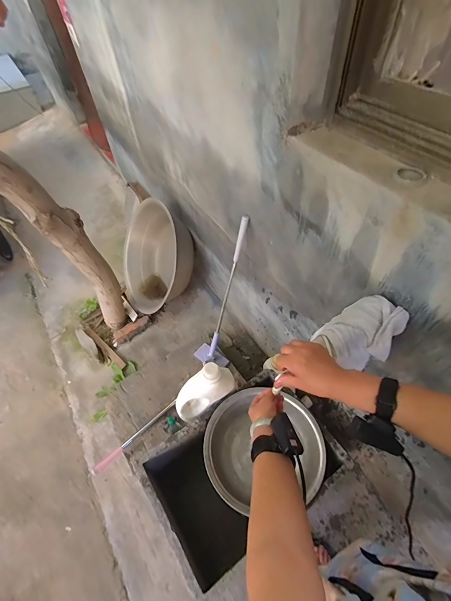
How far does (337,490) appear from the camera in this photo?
1.26 meters

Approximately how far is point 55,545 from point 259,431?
1.42 meters

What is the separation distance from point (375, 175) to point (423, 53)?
53.7 cm

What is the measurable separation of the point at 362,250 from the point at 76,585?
172.7 cm

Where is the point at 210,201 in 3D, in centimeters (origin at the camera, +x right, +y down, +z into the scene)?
(-6.6, -43.2, 129.9)

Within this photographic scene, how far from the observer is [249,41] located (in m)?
0.68

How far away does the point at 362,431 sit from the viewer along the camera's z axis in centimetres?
45.1

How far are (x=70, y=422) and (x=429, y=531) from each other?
168.1cm

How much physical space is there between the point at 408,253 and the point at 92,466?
5.476ft

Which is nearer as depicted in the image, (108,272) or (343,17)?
(343,17)

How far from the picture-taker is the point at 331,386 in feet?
1.61

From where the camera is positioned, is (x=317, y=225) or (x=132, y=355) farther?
(x=132, y=355)

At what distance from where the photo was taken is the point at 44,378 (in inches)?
71.42

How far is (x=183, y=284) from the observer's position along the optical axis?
190.8 cm

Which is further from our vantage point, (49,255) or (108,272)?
(49,255)

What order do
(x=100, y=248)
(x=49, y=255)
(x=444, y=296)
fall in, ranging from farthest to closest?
1. (x=100, y=248)
2. (x=49, y=255)
3. (x=444, y=296)

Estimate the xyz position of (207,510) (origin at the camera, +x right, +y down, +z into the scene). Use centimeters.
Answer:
(-6.4, 75.6, 107.5)

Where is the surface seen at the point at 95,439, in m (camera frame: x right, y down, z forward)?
(-0.689, 0.738, 1.581)

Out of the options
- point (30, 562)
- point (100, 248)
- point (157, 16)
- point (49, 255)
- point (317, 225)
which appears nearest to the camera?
point (317, 225)

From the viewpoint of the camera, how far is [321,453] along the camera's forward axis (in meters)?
1.02

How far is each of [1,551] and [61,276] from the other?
5.218 feet

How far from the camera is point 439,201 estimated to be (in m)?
0.54

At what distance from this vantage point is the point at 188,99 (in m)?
1.04
